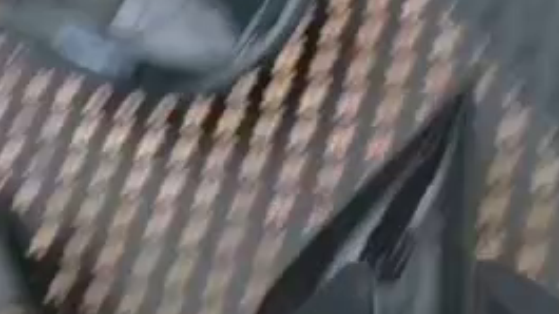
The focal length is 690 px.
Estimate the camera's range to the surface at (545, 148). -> about 7 inches
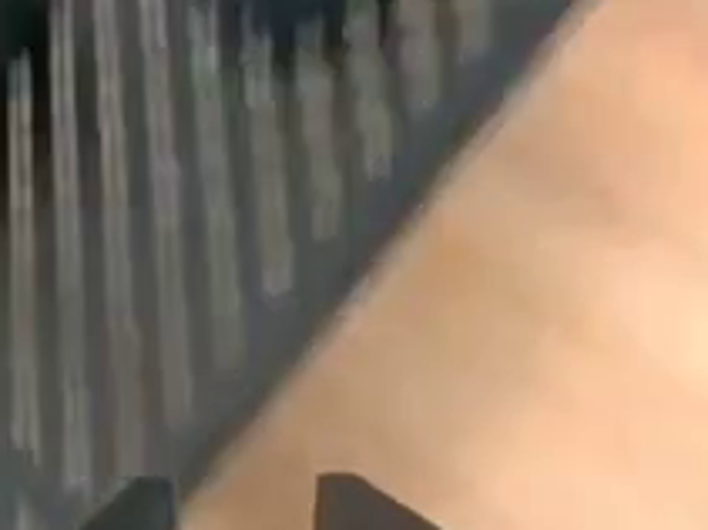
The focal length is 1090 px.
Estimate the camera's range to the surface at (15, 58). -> about 10 inches
